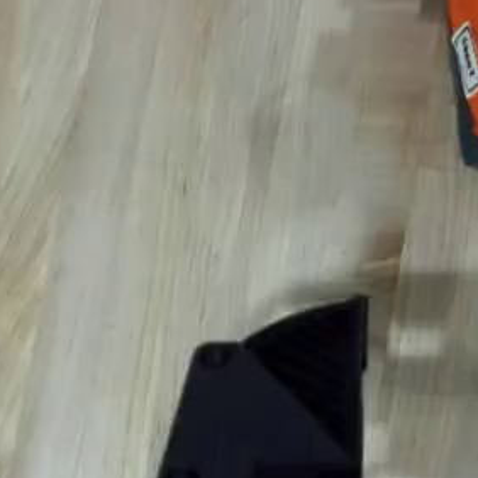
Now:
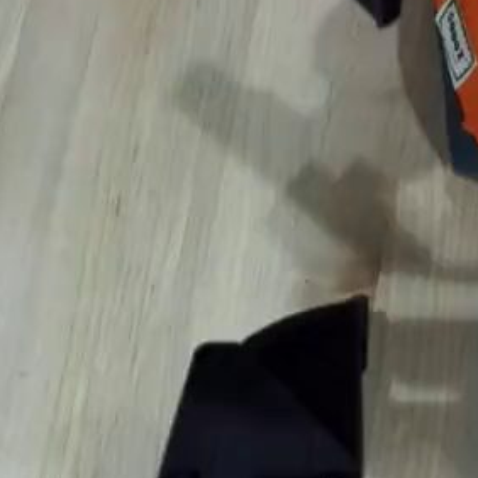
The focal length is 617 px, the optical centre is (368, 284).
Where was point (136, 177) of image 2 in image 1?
[199, 163]
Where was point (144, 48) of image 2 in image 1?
[202, 51]
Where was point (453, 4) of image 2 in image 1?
[466, 30]
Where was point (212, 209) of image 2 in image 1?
[264, 191]
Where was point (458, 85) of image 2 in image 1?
[469, 96]
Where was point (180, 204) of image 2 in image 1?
[237, 186]
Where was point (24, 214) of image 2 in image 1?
[105, 193]
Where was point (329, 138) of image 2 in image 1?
[361, 132]
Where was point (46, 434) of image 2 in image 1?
[132, 374]
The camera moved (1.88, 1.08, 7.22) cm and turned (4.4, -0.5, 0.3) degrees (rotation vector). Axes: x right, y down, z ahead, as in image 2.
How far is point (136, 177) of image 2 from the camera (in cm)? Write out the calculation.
Same point in image 1: (199, 163)
Lens distortion: small
Without the rotation = (199, 163) rotated by (-4.4, 0.5, -0.3) degrees = (206, 213)
Shift in x = 206 − 136 = 70 px
Pixels from centre = 206 − 368 = -162 px
Depth = (focal length × move right − pixels from centre × move ahead) ÷ shift = (617 × 1.88 − (-162) × 7.22) ÷ 70 = (1159.96 − (-1169.64)) ÷ 70 = 2329.6 ÷ 70 = 33.3 cm
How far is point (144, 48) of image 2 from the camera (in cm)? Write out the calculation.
Same point in image 1: (202, 51)
Lens distortion: small
Without the rotation = (202, 51) rotated by (-4.4, 0.5, -0.3) degrees = (211, 105)
Shift in x = 211 − 144 = 67 px
Pixels from centre = 211 − 368 = -157 px
Depth = (focal length × move right − pixels from centre × move ahead) ÷ shift = (617 × 1.88 − (-157) × 7.22) ÷ 67 = (1159.96 − (-1133.54)) ÷ 67 = 2293.5 ÷ 67 = 34.2 cm
